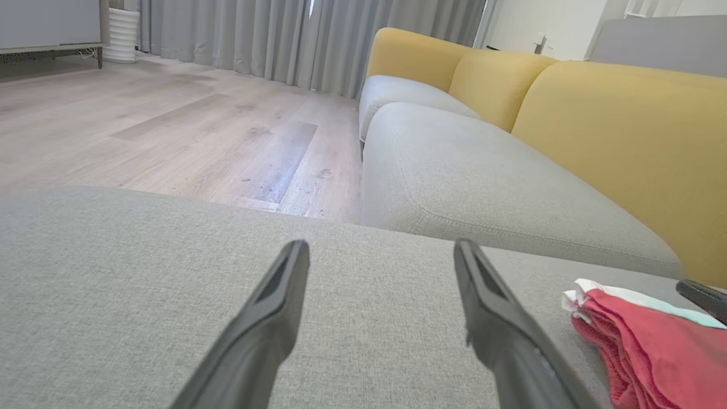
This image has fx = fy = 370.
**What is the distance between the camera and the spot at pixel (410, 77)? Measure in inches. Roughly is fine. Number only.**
106

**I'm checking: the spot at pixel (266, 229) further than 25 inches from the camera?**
no

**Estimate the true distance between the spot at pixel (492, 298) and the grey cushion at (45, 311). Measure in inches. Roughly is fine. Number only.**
10

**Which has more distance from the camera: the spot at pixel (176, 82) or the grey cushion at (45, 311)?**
spot at pixel (176, 82)

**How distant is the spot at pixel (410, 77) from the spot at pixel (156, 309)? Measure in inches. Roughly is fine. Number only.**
106

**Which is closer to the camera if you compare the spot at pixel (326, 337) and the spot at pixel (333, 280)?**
spot at pixel (326, 337)

